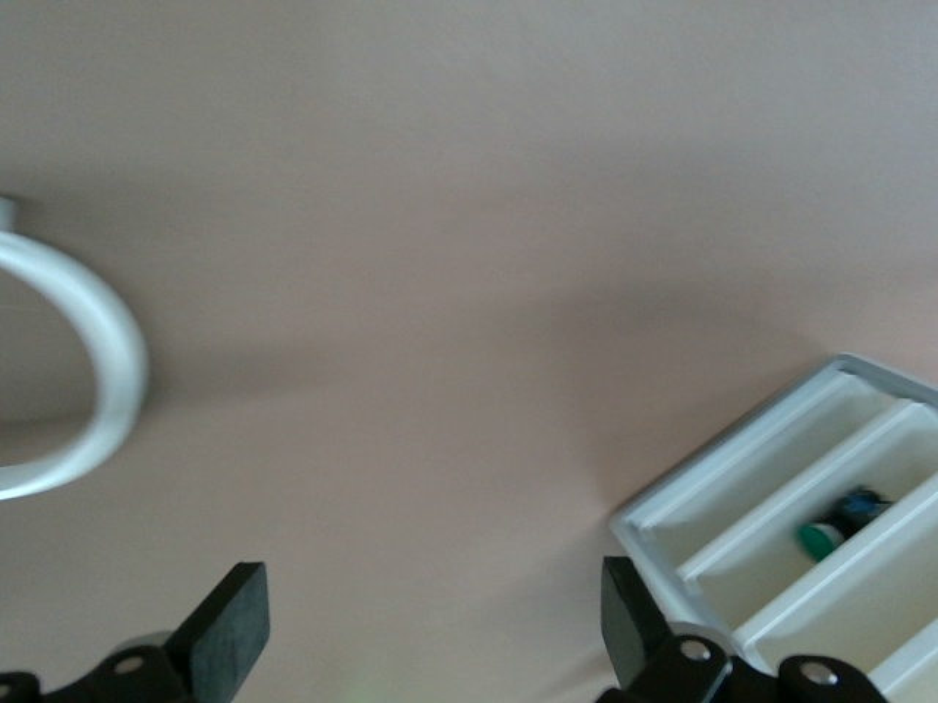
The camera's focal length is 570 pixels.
Suppose you drive the end effector forward by 0.6 metres. Would you still come up short of the stacked drawers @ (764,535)?
(1) Yes
(2) No
2
You're trying to reach the stacked drawers. Move left or right?
(1) right
(2) left
1
